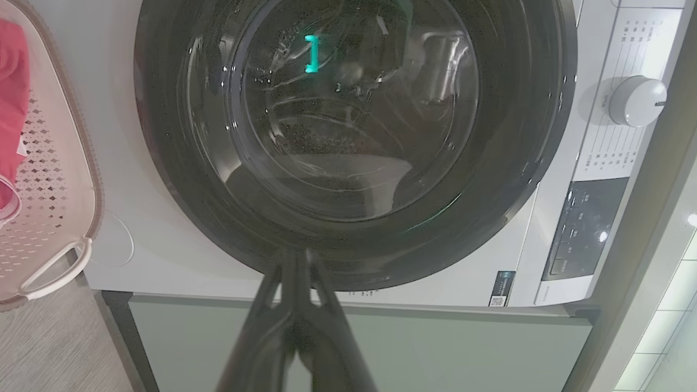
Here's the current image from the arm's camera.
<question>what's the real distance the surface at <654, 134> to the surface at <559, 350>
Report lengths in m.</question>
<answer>0.360 m</answer>
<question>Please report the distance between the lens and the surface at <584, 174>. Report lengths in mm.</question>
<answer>516 mm</answer>
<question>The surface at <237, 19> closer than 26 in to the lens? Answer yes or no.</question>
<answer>yes</answer>
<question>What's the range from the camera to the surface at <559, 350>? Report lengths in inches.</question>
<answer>25.1 in</answer>
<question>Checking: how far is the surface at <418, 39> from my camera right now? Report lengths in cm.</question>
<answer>46.7 cm</answer>
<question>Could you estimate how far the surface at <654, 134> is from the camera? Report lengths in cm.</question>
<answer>53.8 cm</answer>
